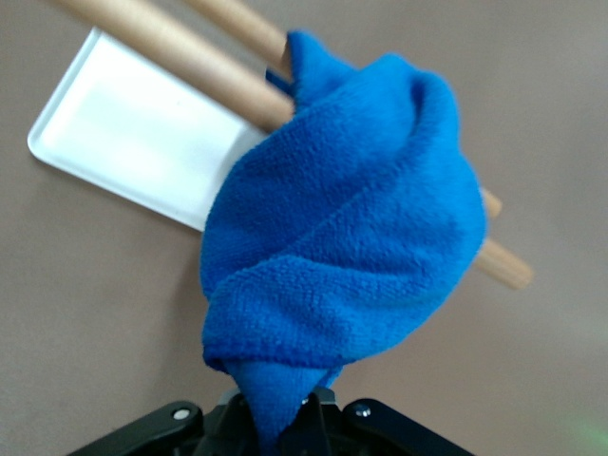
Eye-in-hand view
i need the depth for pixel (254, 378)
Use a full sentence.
Seen from the camera, pixel (254, 378) lies at a depth of 0.097 metres.
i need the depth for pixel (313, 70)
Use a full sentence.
Seen from the camera, pixel (313, 70) lies at a depth of 0.121 metres.
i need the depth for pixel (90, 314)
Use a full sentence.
Seen from the camera, pixel (90, 314) lies at a depth of 0.211 metres.
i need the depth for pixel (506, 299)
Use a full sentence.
Seen from the camera, pixel (506, 299) lies at a depth of 0.359 metres.
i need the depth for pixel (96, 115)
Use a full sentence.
Seen from the camera, pixel (96, 115) lies at a depth of 0.214 metres.
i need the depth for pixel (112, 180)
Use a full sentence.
Seen from the camera, pixel (112, 180) lies at a depth of 0.217 metres.
